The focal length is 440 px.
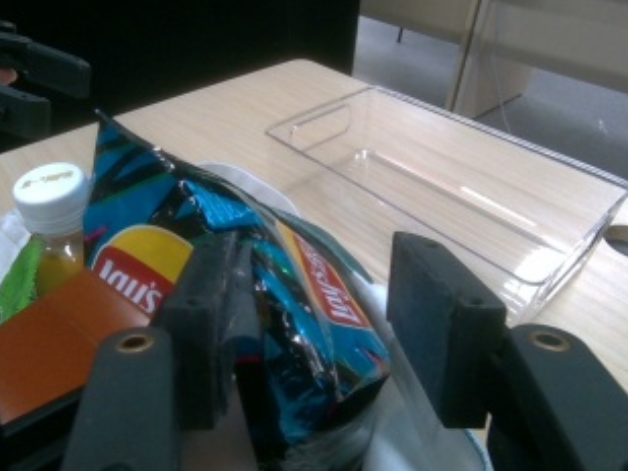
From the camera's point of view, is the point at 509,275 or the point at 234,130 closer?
the point at 509,275

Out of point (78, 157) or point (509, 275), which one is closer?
point (509, 275)

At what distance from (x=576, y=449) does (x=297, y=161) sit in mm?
361

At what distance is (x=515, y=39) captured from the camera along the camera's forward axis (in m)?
1.578

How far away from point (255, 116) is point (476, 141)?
276mm

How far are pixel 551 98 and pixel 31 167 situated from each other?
88.77 inches

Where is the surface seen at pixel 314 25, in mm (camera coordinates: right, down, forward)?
(-3, -726, 1530)

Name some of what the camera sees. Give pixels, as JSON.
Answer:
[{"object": "chip bag", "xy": [293, 289]}]

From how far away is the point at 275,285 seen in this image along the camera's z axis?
9.3 cm

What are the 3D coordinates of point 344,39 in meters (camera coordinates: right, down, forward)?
(0.098, -0.652, 1.483)

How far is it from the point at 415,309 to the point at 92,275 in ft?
0.280

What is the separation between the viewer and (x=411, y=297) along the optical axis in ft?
0.298

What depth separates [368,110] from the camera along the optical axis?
0.492 m

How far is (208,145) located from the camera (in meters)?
0.530

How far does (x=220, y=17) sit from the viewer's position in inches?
54.72

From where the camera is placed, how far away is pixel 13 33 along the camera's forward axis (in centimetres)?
26.7

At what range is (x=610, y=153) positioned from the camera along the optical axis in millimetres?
1799

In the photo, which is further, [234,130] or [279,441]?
[234,130]
